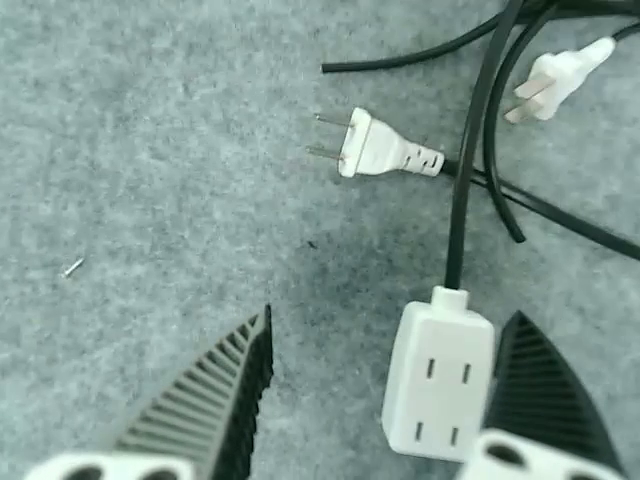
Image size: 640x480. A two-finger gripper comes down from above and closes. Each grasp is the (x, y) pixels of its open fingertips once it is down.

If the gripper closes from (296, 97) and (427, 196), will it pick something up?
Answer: No

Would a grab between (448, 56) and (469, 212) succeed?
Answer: No

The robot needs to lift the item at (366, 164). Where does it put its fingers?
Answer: [[374, 234], [400, 79]]

